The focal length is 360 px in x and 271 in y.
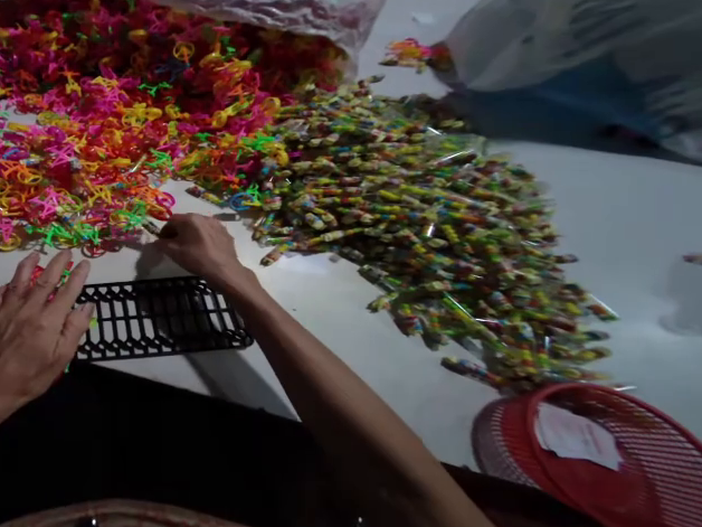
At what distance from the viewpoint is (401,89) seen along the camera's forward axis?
74.7 cm

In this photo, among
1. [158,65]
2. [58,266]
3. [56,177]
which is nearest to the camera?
[58,266]

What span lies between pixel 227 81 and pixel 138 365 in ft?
1.626

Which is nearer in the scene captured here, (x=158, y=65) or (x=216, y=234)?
(x=216, y=234)

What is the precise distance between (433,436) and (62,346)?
0.365m

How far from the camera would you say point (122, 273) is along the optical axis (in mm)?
358

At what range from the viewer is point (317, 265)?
0.499 m

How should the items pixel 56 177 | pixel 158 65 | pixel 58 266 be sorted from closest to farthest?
1. pixel 58 266
2. pixel 56 177
3. pixel 158 65

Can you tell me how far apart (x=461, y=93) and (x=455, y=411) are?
64.4 centimetres

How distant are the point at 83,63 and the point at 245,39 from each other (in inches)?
9.82

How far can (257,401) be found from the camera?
1.254ft

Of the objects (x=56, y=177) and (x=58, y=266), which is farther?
(x=56, y=177)

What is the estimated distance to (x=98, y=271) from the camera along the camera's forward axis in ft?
1.130

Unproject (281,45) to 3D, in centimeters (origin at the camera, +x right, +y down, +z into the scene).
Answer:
(-6.7, -40.9, 52.6)

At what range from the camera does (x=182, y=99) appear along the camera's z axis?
0.496 meters

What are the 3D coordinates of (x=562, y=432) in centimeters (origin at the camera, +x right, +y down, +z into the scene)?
(15.6, 19.6, 51.3)

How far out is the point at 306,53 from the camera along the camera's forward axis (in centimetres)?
56.4

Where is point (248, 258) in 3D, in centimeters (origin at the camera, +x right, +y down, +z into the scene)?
(-10.0, -0.2, 45.4)

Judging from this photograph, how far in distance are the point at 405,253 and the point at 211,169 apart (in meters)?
0.256

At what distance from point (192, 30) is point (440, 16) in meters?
0.646

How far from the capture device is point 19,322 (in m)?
0.195

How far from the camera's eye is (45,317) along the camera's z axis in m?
0.208
